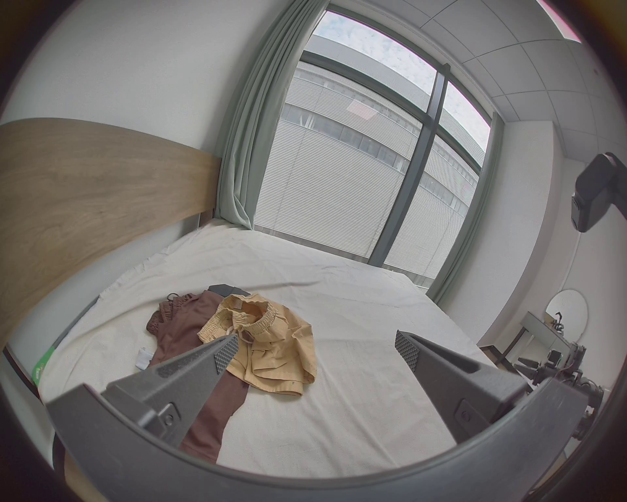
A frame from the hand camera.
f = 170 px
**Question:** Given the spot at pixel (210, 158) and the spot at pixel (249, 319), return the one farther from the camera.
**Answer:** spot at pixel (210, 158)

**Question:** Tell me how far into the scene the spot at pixel (222, 207) sits, measured from the camera. Answer in cm. No need to be exact.
**Answer:** 116

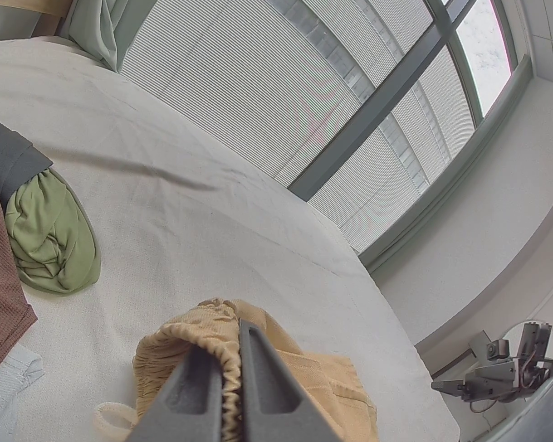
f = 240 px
**Question:** Given the spot at pixel (237, 283) and the spot at pixel (258, 94), return the one farther from the camera.
**Answer:** spot at pixel (258, 94)

**Question:** Tell me how far into the scene the spot at pixel (80, 83) sits, measured from the camera. Answer in cm. No need to be exact.
**Answer:** 44

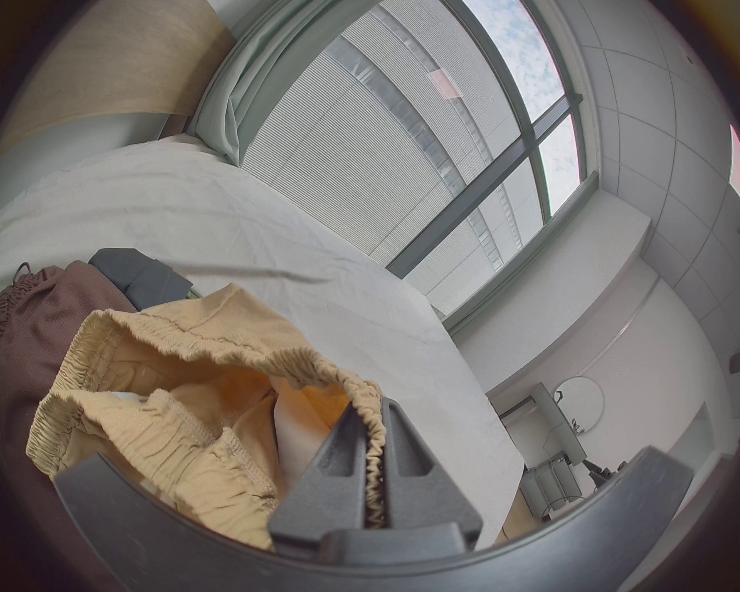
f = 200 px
**Question:** Given the spot at pixel (421, 292) and the spot at pixel (322, 247), return the one farther from the camera.
**Answer:** spot at pixel (421, 292)

**Question:** Tell me how far into the scene the spot at pixel (550, 247) sits, measured from the camera. Answer in cm. No need to be exact.
**Answer:** 164

